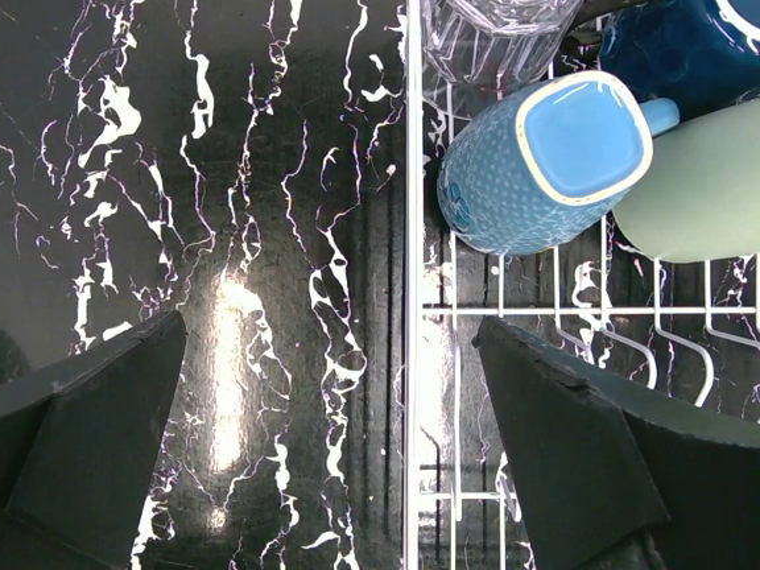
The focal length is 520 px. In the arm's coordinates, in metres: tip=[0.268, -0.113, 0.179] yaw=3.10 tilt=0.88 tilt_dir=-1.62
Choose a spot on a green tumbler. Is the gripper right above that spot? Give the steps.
Green tumbler: pixel (694, 207)
Where the gripper would land: (332, 294)
Gap right in the image ≈ 0.167 m
Gap up in the image ≈ 0.045 m
Image right, in the arm's axes = (cos(yaw), sin(yaw)) = (cos(3.10), sin(3.10)) = (-0.999, 0.042)
Image up, in the arm's axes = (-sin(yaw), cos(yaw)) = (-0.042, -0.999)
Move = gap right · image right + gap up · image up = 0.167 · (-0.999, 0.042) + 0.045 · (-0.042, -0.999) = (-0.169, -0.038) m
New position = tip + move = (0.268, -0.113) + (-0.169, -0.038) = (0.099, -0.151) m
Length of the move = √((-0.169)² + (-0.038)²) = 0.173 m
Lined up (within 0.02 m)? 0.173 ≥ 0.02, so no
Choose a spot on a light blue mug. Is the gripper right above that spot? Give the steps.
Light blue mug: pixel (546, 160)
Where the gripper would land: (332, 294)
Gap right in the image ≈ 0.083 m
Gap up in the image ≈ 0.058 m
Image right, in the arm's axes = (cos(yaw), sin(yaw)) = (cos(3.10), sin(3.10)) = (-0.999, 0.042)
Image up, in the arm's axes = (-sin(yaw), cos(yaw)) = (-0.042, -0.999)
Move = gap right · image right + gap up · image up = 0.083 · (-0.999, 0.042) + 0.058 · (-0.042, -0.999) = (-0.085, -0.054) m
New position = tip + move = (0.268, -0.113) + (-0.085, -0.054) = (0.183, -0.167) m
Length of the move = √((-0.085)² + (-0.054)²) = 0.101 m
Lined up (within 0.02 m)? 0.101 ≥ 0.02, so no
